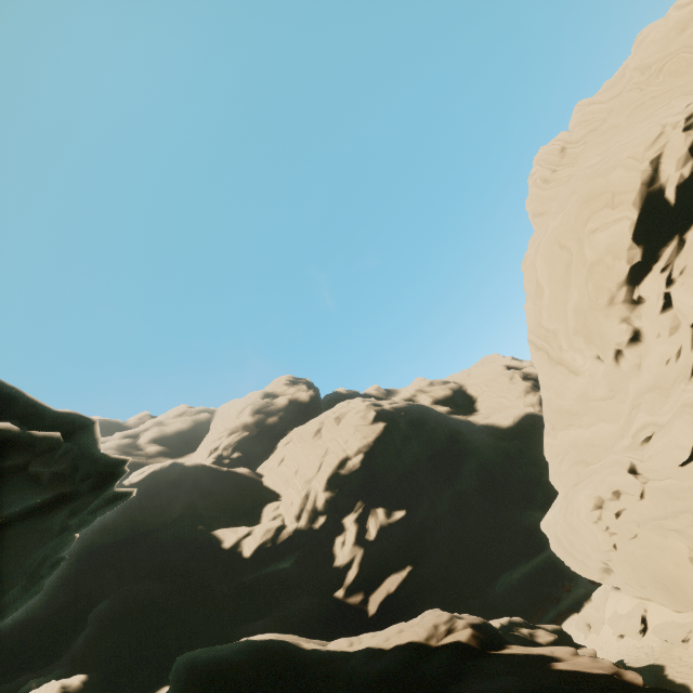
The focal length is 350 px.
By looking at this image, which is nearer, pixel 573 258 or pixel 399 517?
pixel 573 258

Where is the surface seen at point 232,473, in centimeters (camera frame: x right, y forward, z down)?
(-1941, 5888, 2162)

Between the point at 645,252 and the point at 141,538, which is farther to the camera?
the point at 141,538

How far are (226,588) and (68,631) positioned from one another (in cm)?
1664

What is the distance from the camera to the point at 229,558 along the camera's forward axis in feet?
141

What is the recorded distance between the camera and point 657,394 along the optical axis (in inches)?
795

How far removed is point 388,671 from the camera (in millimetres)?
10203

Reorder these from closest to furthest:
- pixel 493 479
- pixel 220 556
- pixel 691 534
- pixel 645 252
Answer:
pixel 691 534
pixel 645 252
pixel 220 556
pixel 493 479

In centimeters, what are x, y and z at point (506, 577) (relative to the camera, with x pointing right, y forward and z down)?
(2019, 4381, 2923)

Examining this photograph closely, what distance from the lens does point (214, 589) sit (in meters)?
40.9

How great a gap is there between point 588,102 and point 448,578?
5561 cm

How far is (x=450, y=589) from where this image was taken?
41500mm

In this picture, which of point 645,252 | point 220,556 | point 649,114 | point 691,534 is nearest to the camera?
point 691,534

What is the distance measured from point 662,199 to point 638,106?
50.2ft

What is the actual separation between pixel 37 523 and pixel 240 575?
136 ft

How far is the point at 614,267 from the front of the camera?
20.7 metres

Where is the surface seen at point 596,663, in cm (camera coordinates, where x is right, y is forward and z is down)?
(705, 979, 895)

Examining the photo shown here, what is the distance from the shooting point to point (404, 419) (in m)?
60.3

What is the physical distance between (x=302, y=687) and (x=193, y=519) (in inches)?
1881

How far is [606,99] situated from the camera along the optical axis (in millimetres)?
34844

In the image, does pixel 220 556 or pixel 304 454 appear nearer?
pixel 220 556

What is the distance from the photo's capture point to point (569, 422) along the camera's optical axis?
1032 inches

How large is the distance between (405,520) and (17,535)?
44193mm
